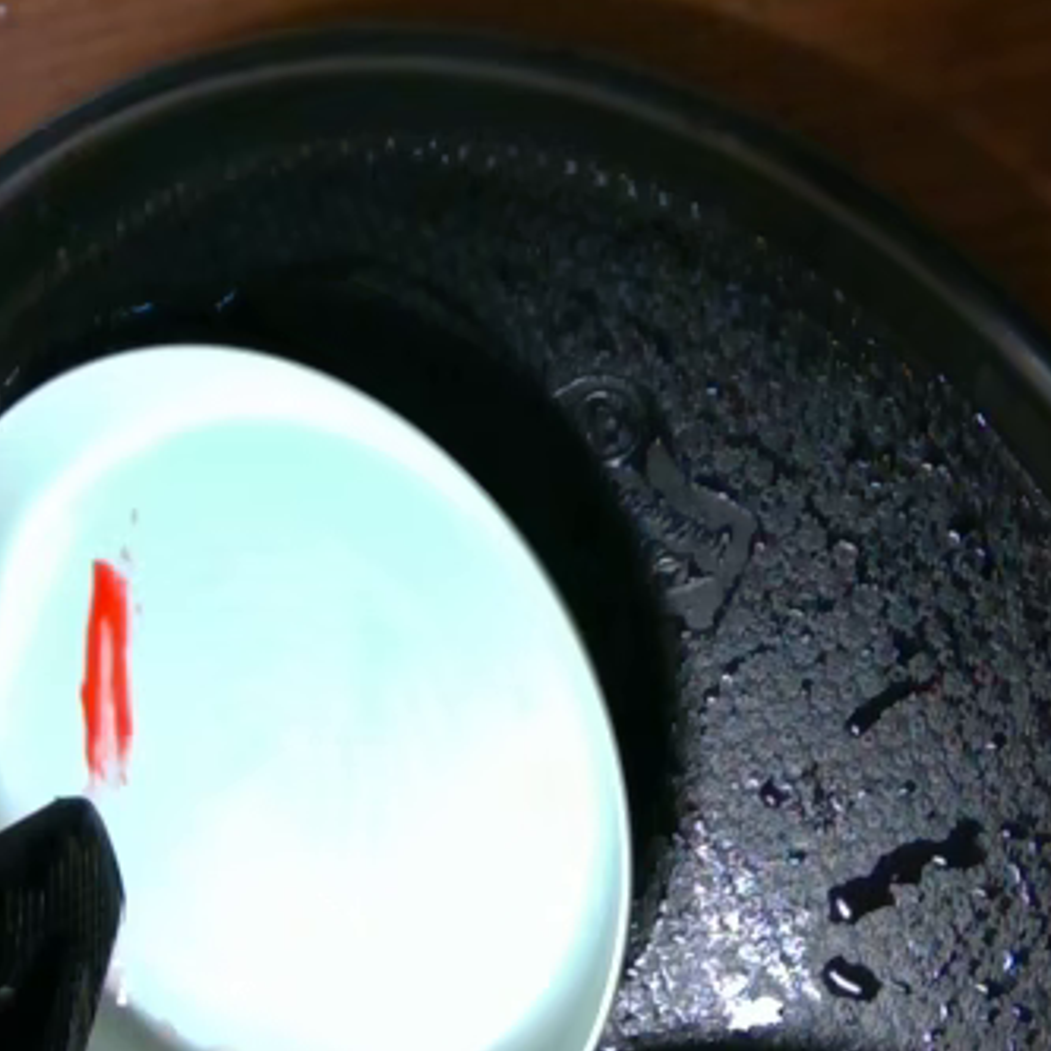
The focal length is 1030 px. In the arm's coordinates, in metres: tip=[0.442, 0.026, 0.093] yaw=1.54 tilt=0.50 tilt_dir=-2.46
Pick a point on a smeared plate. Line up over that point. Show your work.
Smeared plate: at (358, 796)
Where the gripper would land: (772, 652)
Gap right in the picture ≈ -0.088 m
Gap up in the picture ≈ -0.038 m
Picture right, in the arm's axes = (cos(yaw), sin(yaw)) = (cos(1.54), sin(1.54)) = (0.031, 1.000)
Picture up, in the arm's axes = (-sin(yaw), cos(yaw)) = (-1.000, 0.031)
Move = gap right × picture right + gap up × picture up = -0.088 × (0.031, 1.000) + (-0.038) × (-1.000, 0.031) = (0.035, -0.089) m
Target = tip + move = (0.442, 0.026) + (0.035, -0.089) = (0.477, -0.063) m
Distance to move = √(0.035² + (-0.089)²) = 0.096 m
Already lined up (within 0.02 m)? 0.096 ≥ 0.02, so no
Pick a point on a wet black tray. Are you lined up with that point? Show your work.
Wet black tray: at (904, 623)
Where the gripper would land: (772, 652)
Gap right in the picture ≈ 0.023 m
Gap up in the picture ≈ 0.007 m
Picture right, in the arm's axes = (cos(yaw), sin(yaw)) = (cos(1.54), sin(1.54)) = (0.031, 1.000)
Picture up, in the arm's axes = (-sin(yaw), cos(yaw)) = (-1.000, 0.031)
Move = gap right × picture right + gap up × picture up = 0.023 × (0.031, 1.000) + 0.007 × (-1.000, 0.031) = (-0.006, 0.023) m
Target = tip + move = (0.442, 0.026) + (-0.006, 0.023) = (0.436, 0.049) m
Distance to move = √((-0.006)² + 0.023²) = 0.024 m
Lined up (within 0.02 m)? 0.024 ≥ 0.02, so no
